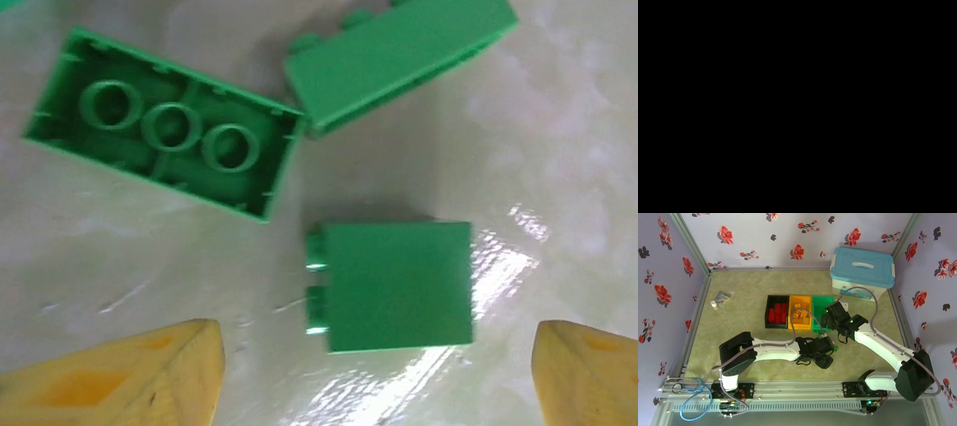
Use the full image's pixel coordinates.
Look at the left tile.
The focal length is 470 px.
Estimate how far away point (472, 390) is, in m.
0.152
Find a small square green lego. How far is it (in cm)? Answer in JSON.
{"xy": [396, 286], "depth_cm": 12.0}
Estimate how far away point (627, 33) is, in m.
0.172
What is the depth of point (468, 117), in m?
0.159
